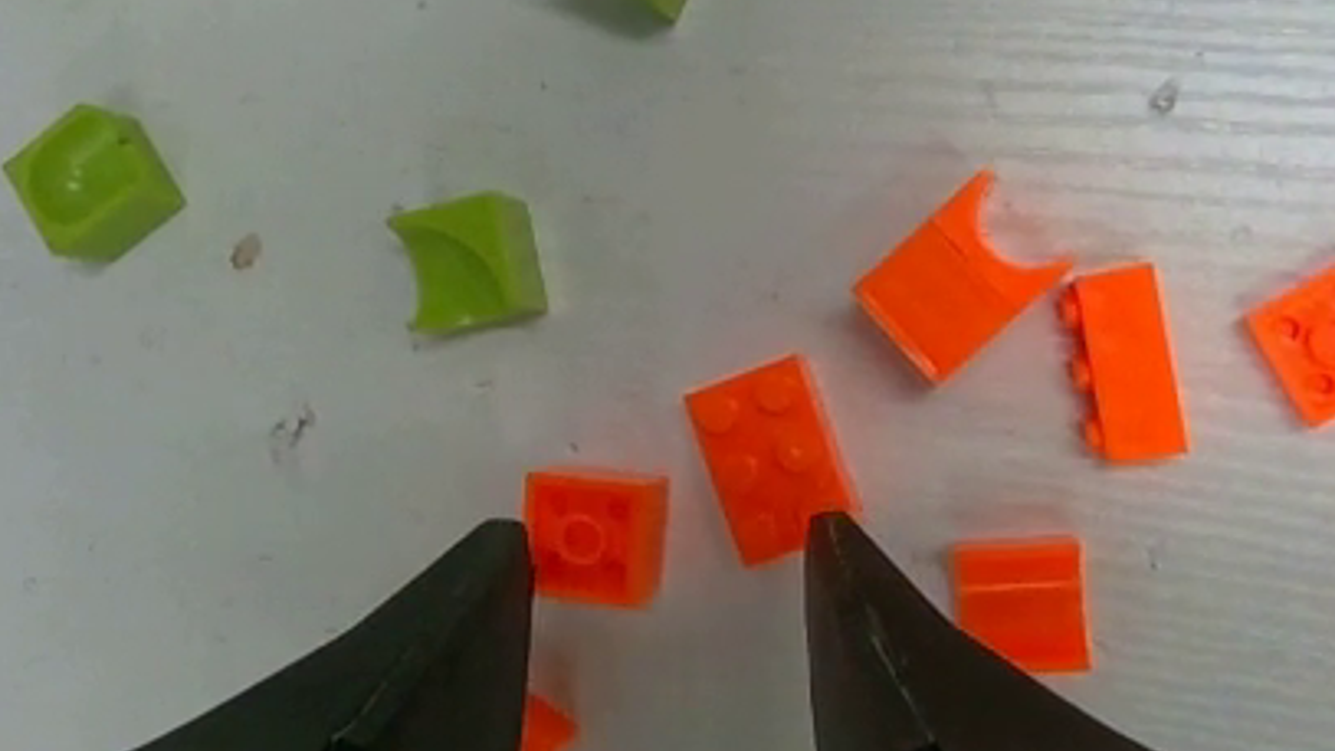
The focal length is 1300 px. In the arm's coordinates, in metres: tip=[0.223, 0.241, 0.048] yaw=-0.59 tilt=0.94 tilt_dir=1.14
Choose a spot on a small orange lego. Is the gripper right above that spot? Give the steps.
Small orange lego: at (759, 424)
Going straight down, the gripper lands at: (717, 528)
Gap right in the picture ~ 0.007 m
Gap up in the picture ~ 0.014 m
Picture right, in the arm's axes = (cos(yaw), sin(yaw)) = (cos(-0.59), sin(-0.59)) = (0.831, -0.556)
Picture up, in the arm's axes = (-sin(yaw), cos(yaw)) = (0.556, 0.831)
Move = gap right * picture right + gap up * picture up = 0.007 * (0.831, -0.556) + 0.014 * (0.556, 0.831) = (0.014, 0.008) m
Goal = tip + move = (0.223, 0.241) + (0.014, 0.008) = (0.237, 0.249) m
Length of the move = sqrt(0.014**2 + 0.008**2) = 0.016 m
Lined up (within 0.02 m)? 0.016 < 0.02, so yes
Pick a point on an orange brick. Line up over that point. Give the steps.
Orange brick: at (1015, 588)
Going straight down, the gripper lands at: (717, 528)
Gap right in the picture ~ 0.038 m
Gap up in the picture ~ -0.007 m
Picture right, in the arm's axes = (cos(yaw), sin(yaw)) = (cos(-0.59), sin(-0.59)) = (0.831, -0.556)
Picture up, in the arm's axes = (-sin(yaw), cos(yaw)) = (0.556, 0.831)
Move = gap right * picture right + gap up * picture up = 0.038 * (0.831, -0.556) + (-0.007) * (0.556, 0.831) = (0.028, -0.027) m
Goal = tip + move = (0.223, 0.241) + (0.028, -0.027) = (0.251, 0.214) m
Length of the move = sqrt(0.028**2 + (-0.027)**2) = 0.039 m
Lined up before the move (within 0.02 m)? 0.039 >= 0.02, so no
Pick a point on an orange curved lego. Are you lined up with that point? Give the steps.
Orange curved lego: at (943, 293)
Going straight down, the gripper lands at: (717, 528)
Gap right in the picture ~ 0.031 m
Gap up in the picture ~ 0.029 m
Picture right, in the arm's axes = (cos(yaw), sin(yaw)) = (cos(-0.59), sin(-0.59)) = (0.831, -0.556)
Picture up, in the arm's axes = (-sin(yaw), cos(yaw)) = (0.556, 0.831)
Move = gap right * picture right + gap up * picture up = 0.031 * (0.831, -0.556) + 0.029 * (0.556, 0.831) = (0.042, 0.007) m
Goal = tip + move = (0.223, 0.241) + (0.042, 0.007) = (0.265, 0.248) m
Length of the move = sqrt(0.042**2 + 0.007**2) = 0.043 m
Lined up (within 0.02 m)? 0.043 >= 0.02, so no
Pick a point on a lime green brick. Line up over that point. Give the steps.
Lime green brick: at (96, 188)
Going straight down, the gripper lands at: (717, 528)
Gap right in the picture ~ -0.088 m
Gap up in the picture ~ 0.049 m
Picture right, in the arm's axes = (cos(yaw), sin(yaw)) = (cos(-0.59), sin(-0.59)) = (0.831, -0.556)
Picture up, in the arm's axes = (-sin(yaw), cos(yaw)) = (0.556, 0.831)
Move = gap right * picture right + gap up * picture up = -0.088 * (0.831, -0.556) + 0.049 * (0.556, 0.831) = (-0.046, 0.090) m
Goal = tip + move = (0.223, 0.241) + (-0.046, 0.090) = (0.177, 0.331) m
Length of the move = sqrt((-0.046)**2 + 0.090**2) = 0.101 m
Lined up before the move (within 0.02 m)? 0.101 >= 0.02, so no
